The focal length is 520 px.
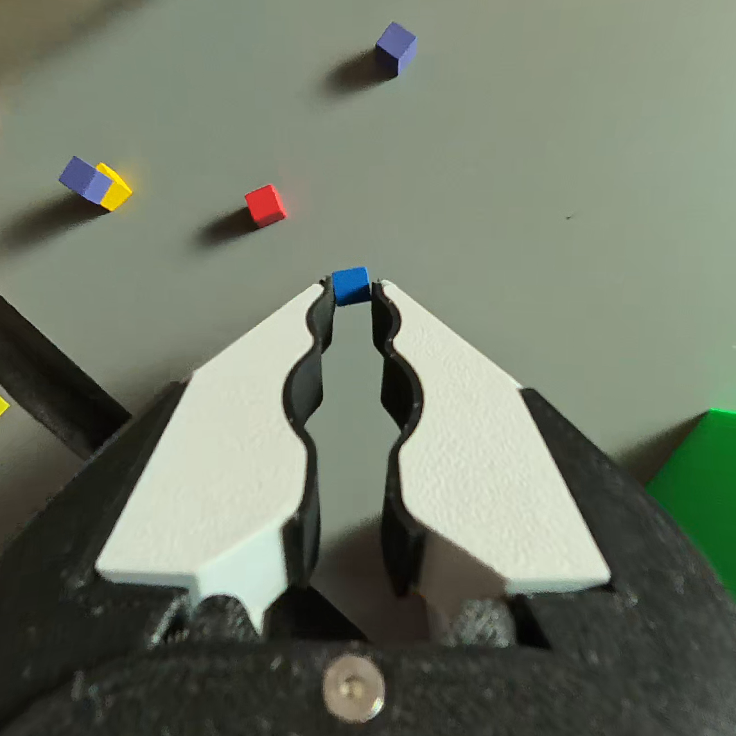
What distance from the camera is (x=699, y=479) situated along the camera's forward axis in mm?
157

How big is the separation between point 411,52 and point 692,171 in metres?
0.104

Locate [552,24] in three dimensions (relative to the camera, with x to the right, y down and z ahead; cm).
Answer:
(6.5, -12.1, 17.5)

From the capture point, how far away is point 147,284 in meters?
0.183

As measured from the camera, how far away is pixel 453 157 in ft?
0.582

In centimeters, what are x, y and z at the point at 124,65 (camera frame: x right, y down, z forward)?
(-9.1, -11.3, 18.2)

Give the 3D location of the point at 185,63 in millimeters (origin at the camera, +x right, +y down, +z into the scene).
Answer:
(-67, -113, 181)

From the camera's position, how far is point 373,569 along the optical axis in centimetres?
18.1

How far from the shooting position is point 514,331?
178 millimetres

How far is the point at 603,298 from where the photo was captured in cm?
17.6

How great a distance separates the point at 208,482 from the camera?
0.077 meters

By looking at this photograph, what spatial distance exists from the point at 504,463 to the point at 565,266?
0.117m

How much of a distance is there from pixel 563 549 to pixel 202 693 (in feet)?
0.149

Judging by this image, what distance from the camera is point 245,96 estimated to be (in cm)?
18.0

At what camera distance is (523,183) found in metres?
0.176
